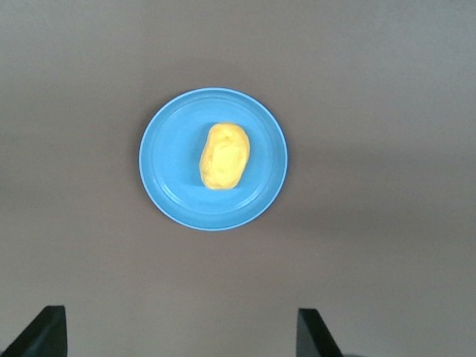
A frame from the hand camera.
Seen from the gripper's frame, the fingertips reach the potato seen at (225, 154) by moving 3.1 cm right, 4.6 cm up and 33.0 cm forward.
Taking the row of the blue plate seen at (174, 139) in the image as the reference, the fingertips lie below it.
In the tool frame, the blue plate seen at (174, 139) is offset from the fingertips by 3.6 cm left, 6.3 cm up and 37.5 cm forward.
